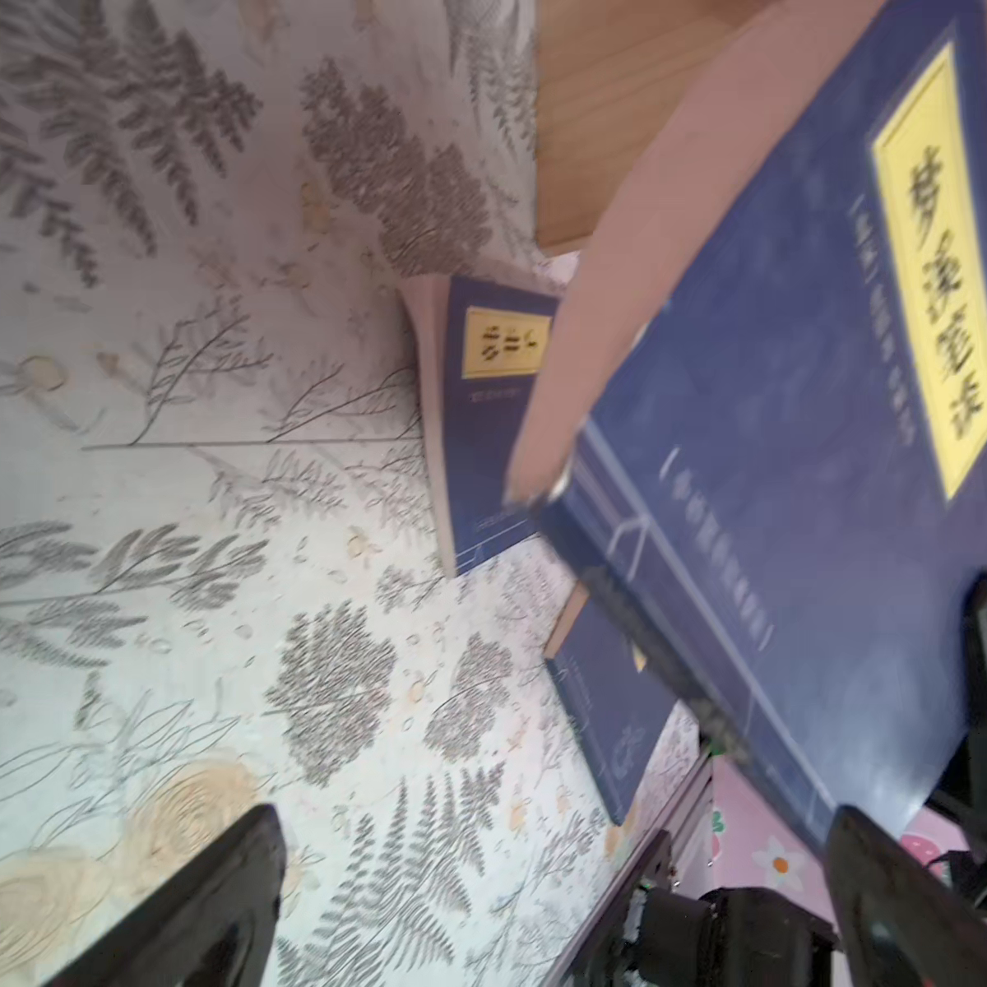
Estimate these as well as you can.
Swinging the camera left or right would put the yellow label at (922, 166) closer to the centre of view. Which is it?
A. left B. right
B.
Would the central navy book at (785, 505) have to move rightward in the picture to reach its centre?
A. yes B. no
B.
